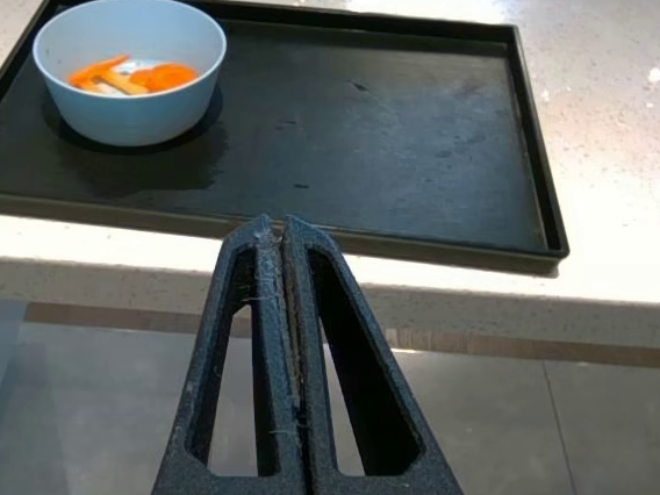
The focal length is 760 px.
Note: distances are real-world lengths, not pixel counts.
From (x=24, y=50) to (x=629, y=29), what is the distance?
1.567 feet

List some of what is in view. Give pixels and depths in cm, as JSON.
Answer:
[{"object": "pale blue dish", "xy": [130, 70], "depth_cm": 51.0}, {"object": "black tray", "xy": [396, 146], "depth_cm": 50.2}]

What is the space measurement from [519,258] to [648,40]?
31.1 centimetres

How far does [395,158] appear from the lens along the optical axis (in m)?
0.494

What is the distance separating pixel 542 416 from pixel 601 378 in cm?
15.3

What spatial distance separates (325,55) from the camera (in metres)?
0.572

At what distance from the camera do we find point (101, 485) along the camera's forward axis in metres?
1.142

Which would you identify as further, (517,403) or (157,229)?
(517,403)

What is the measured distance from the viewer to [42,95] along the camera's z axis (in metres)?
0.497

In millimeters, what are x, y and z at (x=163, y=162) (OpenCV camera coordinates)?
(-104, -53, 465)

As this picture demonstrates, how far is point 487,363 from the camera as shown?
4.680 ft

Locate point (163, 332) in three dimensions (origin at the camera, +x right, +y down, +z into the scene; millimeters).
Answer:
(-307, 158, 1362)

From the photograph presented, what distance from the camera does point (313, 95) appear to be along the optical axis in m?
0.532

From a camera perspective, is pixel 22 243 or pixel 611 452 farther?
pixel 611 452

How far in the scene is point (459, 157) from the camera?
1.643 ft

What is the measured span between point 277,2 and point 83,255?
31.7cm

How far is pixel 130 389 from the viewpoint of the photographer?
4.166 feet

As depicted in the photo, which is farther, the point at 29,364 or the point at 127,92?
the point at 29,364
